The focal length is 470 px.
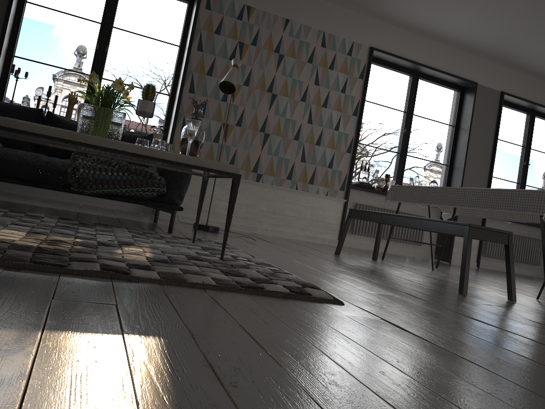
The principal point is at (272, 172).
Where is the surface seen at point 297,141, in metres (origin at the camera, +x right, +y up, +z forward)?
(0.30, 0.37, 5.78)

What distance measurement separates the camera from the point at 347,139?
6035 millimetres

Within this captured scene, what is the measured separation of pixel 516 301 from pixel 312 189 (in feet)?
9.89

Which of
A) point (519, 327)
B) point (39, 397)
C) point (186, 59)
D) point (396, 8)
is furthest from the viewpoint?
point (396, 8)

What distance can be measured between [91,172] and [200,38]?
2.59 metres

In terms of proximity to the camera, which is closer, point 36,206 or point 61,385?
point 61,385

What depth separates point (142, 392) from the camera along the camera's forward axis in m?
0.75

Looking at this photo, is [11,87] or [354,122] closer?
[354,122]

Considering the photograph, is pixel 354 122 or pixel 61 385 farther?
pixel 354 122

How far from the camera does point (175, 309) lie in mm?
1315

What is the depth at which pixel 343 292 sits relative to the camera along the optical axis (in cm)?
221

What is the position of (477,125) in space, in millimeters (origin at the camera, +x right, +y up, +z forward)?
(2970, 671, 6816)

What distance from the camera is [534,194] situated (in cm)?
333

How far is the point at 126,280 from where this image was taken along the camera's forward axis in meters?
1.58

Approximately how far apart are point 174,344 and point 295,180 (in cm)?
478

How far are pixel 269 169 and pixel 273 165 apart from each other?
0.23 ft

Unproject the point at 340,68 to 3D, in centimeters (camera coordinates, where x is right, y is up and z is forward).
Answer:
(87, 132, 600)

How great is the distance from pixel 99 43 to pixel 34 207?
2.24 metres

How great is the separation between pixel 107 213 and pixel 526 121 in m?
6.49

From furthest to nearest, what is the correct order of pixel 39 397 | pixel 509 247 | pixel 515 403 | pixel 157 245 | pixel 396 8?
pixel 396 8
pixel 509 247
pixel 157 245
pixel 515 403
pixel 39 397

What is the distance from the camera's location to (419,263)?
5392 mm

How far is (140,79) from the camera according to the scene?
35051mm

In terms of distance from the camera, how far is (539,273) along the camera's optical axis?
7618 millimetres
